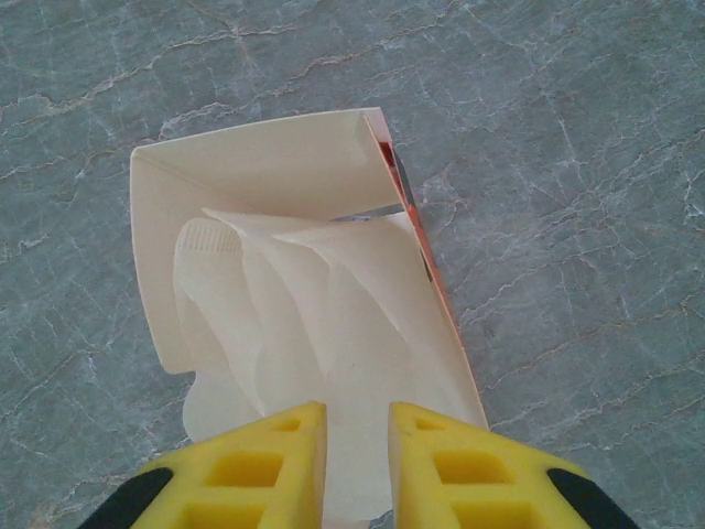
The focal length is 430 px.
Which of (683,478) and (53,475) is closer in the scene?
(683,478)

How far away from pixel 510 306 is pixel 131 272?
18.8 centimetres

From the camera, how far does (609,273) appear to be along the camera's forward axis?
0.661 ft

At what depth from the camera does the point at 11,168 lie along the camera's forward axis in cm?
23.0

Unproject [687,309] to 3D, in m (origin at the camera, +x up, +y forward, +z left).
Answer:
(-0.022, 0.197, -0.153)

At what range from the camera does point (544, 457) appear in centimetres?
6.6

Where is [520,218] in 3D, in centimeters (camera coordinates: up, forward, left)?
(2.0, 20.7, -7.9)

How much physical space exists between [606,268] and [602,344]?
3.6 centimetres

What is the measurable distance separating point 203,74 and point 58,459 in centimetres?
20.8

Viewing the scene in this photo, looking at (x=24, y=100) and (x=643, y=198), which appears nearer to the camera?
(x=643, y=198)

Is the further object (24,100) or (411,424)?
(24,100)

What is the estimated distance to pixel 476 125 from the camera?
0.703 feet

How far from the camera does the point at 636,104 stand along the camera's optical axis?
210mm

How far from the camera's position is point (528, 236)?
206 millimetres

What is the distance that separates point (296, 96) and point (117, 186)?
0.346ft

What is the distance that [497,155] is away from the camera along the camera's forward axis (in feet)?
0.69

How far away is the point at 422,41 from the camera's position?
221 millimetres
